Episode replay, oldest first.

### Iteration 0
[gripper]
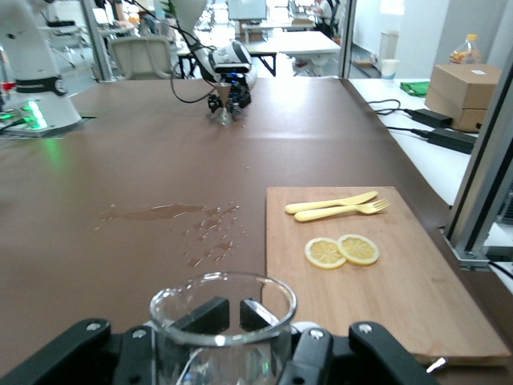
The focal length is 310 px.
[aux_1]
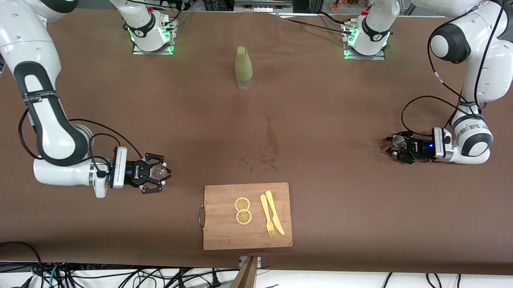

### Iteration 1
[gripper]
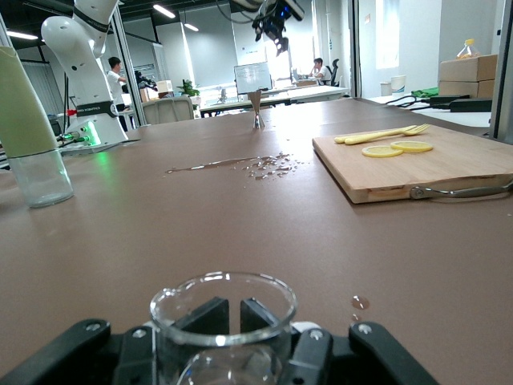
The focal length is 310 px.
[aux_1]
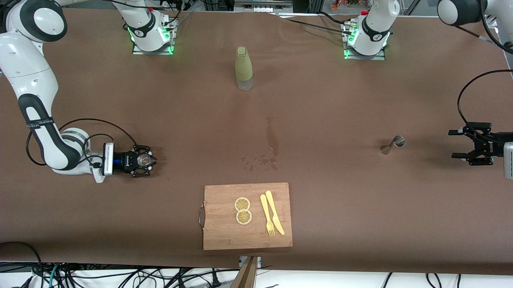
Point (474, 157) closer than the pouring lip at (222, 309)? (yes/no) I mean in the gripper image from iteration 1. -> no
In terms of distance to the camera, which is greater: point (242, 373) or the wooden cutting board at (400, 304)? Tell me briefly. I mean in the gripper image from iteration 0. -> Farther: the wooden cutting board at (400, 304)
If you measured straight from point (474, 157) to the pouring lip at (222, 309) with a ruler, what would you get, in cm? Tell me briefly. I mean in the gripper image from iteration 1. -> Best guess: 38.9 centimeters.
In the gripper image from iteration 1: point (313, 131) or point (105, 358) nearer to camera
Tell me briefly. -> It looks like point (105, 358) is nearer.
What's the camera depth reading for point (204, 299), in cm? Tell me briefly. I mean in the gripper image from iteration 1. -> Approximately 15.1 centimeters.
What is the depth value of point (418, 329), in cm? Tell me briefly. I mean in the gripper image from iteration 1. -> Estimated at 17.0 centimeters.
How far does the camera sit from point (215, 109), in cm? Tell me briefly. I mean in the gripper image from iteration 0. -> 98.7 centimeters.
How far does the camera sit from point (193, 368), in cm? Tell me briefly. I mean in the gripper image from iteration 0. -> Depth: 9.0 centimeters.
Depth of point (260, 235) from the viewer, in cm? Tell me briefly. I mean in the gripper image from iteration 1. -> Around 30.0 centimeters.
